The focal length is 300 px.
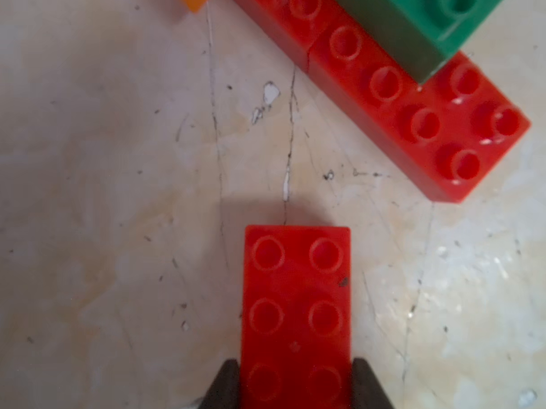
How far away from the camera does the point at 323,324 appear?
0.08 m

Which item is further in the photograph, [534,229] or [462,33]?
[534,229]

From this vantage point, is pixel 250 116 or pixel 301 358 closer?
pixel 301 358

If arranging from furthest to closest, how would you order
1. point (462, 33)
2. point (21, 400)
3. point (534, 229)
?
1. point (21, 400)
2. point (534, 229)
3. point (462, 33)

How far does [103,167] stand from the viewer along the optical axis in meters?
0.12

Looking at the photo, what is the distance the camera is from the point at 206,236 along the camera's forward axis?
117 mm

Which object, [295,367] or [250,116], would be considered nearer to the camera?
[295,367]

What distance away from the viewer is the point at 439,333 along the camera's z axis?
109 millimetres

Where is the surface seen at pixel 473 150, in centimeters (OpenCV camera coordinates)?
(5.8, -1.5, 8.4)

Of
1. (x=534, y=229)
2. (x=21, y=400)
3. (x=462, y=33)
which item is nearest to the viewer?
(x=462, y=33)

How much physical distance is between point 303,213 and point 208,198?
0.04m

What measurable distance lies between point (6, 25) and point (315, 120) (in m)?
0.12

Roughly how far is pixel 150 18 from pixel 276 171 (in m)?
0.07

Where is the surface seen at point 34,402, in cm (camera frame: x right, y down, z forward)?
(-9.4, 7.4, 12.7)

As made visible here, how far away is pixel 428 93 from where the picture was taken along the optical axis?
0.283 feet

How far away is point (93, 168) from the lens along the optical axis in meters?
0.12

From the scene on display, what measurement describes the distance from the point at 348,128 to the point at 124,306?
10.6 cm

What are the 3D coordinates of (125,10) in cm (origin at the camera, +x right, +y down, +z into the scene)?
(-5.4, -6.7, 11.7)

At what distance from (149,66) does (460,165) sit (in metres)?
0.11

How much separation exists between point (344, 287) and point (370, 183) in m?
0.04

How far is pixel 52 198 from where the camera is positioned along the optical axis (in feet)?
0.40

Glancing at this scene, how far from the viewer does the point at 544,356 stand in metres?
0.11

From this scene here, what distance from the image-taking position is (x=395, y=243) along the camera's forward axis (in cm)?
10.9
